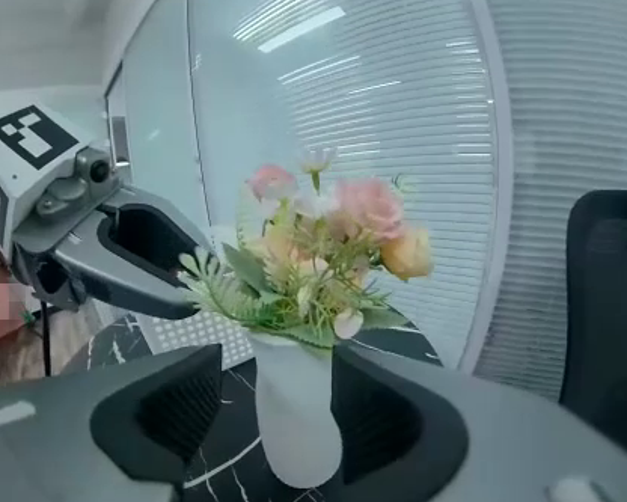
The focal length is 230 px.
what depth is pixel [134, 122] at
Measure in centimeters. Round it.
129 centimeters.
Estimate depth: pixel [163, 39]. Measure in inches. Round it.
34 inches.
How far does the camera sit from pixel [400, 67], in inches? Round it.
18 inches.
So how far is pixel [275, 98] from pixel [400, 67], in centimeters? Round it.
41 centimeters.
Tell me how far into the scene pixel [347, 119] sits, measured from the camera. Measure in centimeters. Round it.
58 centimeters.
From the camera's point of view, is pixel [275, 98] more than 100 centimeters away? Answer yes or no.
No.
